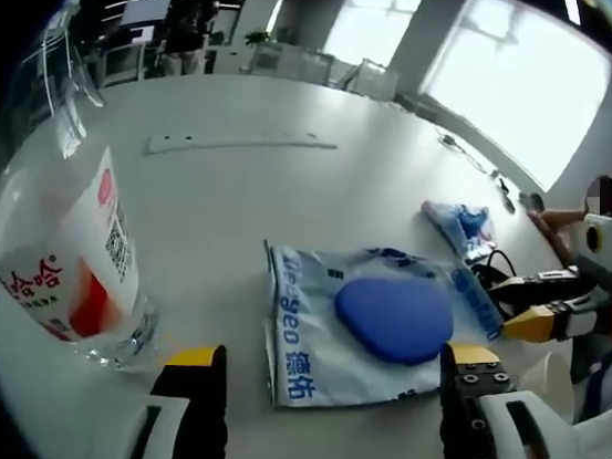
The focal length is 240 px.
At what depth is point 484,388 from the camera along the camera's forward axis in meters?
0.05

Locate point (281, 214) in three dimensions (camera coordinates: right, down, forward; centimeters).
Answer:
(-2.2, -1.4, 21.6)

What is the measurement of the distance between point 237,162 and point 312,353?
22.1cm

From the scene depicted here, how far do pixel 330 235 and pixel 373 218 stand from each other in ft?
0.22

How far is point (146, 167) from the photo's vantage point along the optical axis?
0.21 metres

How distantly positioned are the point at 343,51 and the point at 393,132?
3.72 metres

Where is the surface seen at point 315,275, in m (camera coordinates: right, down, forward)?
(0.007, 0.032, 0.160)

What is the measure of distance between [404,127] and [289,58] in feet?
4.62

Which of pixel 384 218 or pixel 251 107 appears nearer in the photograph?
pixel 384 218

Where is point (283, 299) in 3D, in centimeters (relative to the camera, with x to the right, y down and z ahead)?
(-1.3, 4.0, 13.2)

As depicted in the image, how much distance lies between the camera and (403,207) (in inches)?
11.42

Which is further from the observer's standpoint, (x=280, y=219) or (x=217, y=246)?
(x=280, y=219)

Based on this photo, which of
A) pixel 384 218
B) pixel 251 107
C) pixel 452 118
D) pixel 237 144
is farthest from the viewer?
pixel 452 118

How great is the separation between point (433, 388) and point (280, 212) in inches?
7.53

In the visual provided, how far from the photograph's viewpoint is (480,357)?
0.234ft

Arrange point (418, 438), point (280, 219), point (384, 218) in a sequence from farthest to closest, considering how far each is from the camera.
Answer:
1. point (384, 218)
2. point (280, 219)
3. point (418, 438)

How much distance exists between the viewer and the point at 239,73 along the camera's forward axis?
6.392ft

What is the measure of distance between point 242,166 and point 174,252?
0.447 ft

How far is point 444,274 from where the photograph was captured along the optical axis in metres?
0.20

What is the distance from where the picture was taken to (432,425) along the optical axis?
0.337 ft

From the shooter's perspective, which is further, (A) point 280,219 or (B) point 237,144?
(B) point 237,144

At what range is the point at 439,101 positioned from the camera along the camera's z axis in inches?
77.61

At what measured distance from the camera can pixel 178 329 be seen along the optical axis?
119mm
